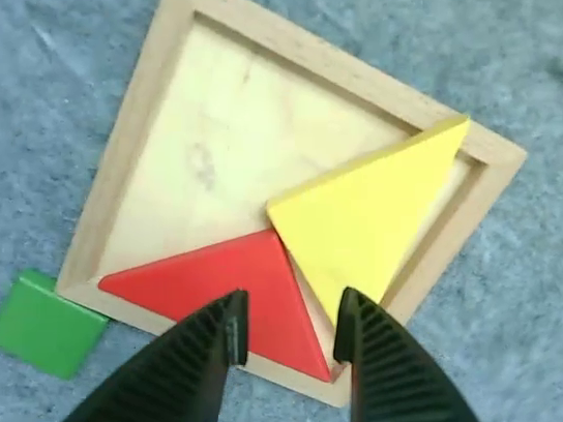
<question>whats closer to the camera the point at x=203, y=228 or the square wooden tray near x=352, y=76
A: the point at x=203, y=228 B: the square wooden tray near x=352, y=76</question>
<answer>B</answer>
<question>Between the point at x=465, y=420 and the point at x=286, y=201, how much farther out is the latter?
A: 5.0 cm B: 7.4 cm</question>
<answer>B</answer>
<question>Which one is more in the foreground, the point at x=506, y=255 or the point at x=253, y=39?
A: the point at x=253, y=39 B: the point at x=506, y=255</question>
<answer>A</answer>
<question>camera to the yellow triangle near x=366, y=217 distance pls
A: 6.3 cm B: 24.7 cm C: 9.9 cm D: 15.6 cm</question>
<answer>D</answer>
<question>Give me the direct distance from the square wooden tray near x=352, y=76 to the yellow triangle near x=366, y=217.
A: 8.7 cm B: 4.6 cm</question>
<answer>B</answer>
